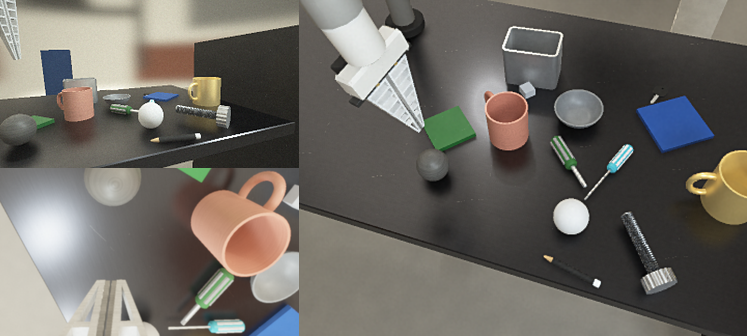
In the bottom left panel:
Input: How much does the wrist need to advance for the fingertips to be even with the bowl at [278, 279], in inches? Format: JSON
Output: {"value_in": 7.9}
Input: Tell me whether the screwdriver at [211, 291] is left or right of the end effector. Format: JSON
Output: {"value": "right"}
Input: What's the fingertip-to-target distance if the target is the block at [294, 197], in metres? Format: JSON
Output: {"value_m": 0.290}
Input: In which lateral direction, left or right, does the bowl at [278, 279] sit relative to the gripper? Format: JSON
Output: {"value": "right"}
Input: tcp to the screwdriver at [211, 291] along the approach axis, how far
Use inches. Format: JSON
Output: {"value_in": 6.7}
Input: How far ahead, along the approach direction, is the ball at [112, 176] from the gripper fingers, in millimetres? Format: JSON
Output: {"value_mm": 100}
